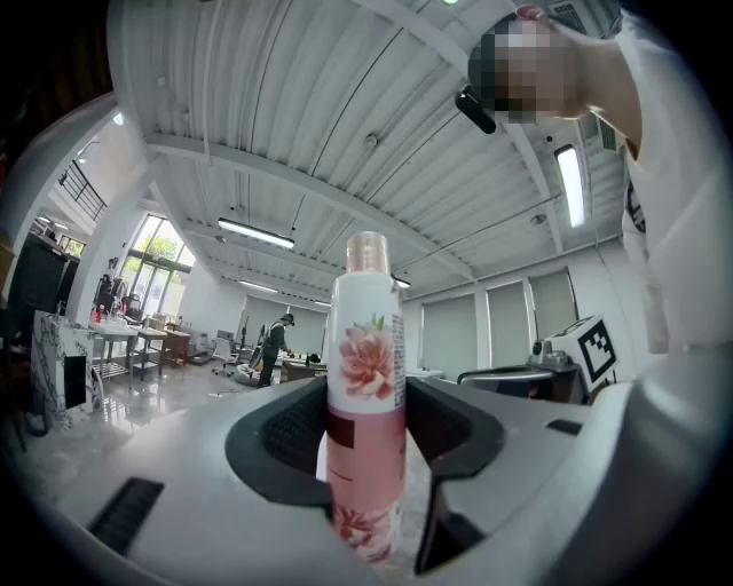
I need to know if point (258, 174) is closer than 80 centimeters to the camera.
Nope

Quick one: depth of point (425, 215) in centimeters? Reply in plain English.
Roughly 229 centimeters.

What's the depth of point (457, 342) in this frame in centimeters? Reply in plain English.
Around 384 centimeters.

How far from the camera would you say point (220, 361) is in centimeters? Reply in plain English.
About 466 centimeters from the camera.

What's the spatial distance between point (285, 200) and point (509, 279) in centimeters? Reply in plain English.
446 centimeters

